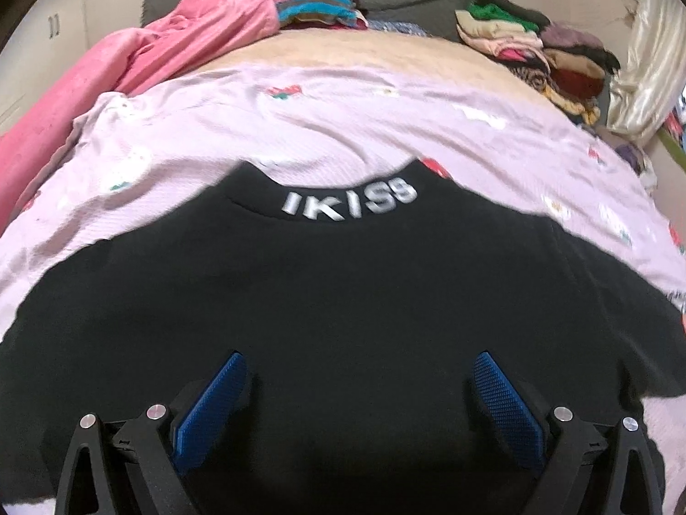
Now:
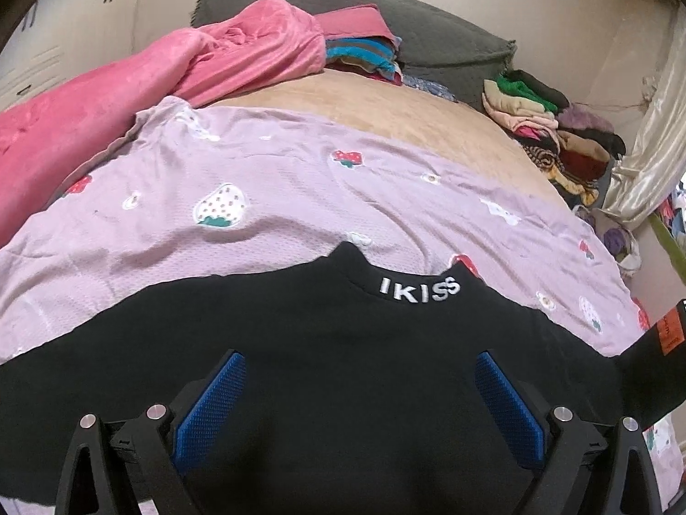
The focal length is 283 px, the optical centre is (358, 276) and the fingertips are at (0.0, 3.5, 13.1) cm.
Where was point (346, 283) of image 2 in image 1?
[234, 209]
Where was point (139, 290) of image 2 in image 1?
[42, 277]
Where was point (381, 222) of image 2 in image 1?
[312, 139]
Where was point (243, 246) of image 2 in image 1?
[138, 204]
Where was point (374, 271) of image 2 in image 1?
[277, 189]
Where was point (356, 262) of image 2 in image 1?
[252, 182]
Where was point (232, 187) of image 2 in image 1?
[140, 149]
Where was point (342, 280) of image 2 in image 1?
[228, 208]
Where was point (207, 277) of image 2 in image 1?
[94, 245]
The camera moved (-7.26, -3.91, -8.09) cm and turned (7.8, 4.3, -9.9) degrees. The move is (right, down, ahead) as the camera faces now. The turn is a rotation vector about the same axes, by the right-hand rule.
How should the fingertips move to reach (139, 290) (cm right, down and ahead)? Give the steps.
Match in image 1: (42, 277)
Lens distortion: too large to triangulate
Estimated depth: about 17.2 cm
Right of the camera: about -17.2 cm
Down from the camera: about 1.1 cm
From the fingertips = (right, down, depth) - fingertips = (-17.2, 1.1, 17.2) - (0.0, 3.5, 13.1) = (-17.2, -2.4, 4.1) cm
Is that point where the fingertips would close? no
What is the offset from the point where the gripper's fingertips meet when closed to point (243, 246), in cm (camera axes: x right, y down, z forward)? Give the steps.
Match in image 1: (138, 204)
Lens distortion: too large to triangulate
Estimated depth: about 24.8 cm
Right of the camera: about -10.8 cm
Down from the camera: about -2.8 cm
From the fingertips = (right, down, depth) - fingertips = (-10.8, -2.8, 24.8) - (0.0, 3.5, 13.1) = (-10.8, -6.3, 11.7) cm
Is that point where the fingertips would close? no
